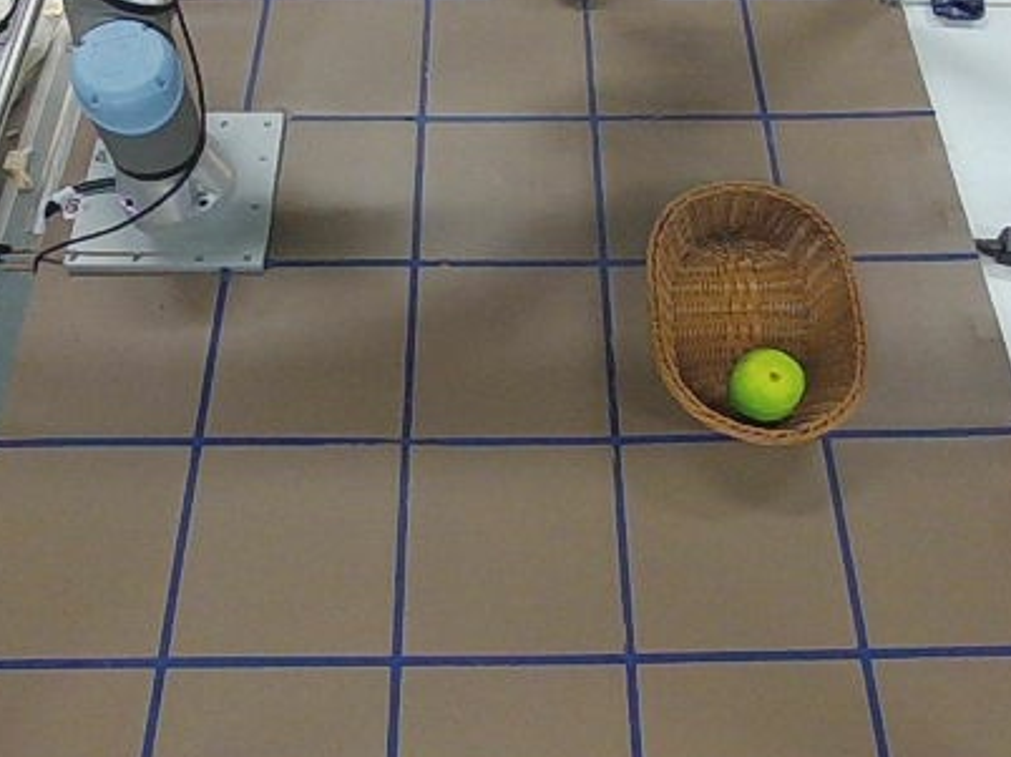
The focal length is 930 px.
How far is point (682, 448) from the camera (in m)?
1.06
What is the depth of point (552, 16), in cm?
139.8
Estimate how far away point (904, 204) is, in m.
1.22
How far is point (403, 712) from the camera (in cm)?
92.3
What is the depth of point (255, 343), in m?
1.13
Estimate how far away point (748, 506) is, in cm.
102.4
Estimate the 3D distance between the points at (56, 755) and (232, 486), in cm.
30.2
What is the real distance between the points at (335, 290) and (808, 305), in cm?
58.1
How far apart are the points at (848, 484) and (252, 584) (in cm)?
65.9
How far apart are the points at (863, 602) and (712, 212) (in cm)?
48.5
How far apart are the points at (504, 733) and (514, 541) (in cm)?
18.9
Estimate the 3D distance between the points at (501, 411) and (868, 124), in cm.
66.7
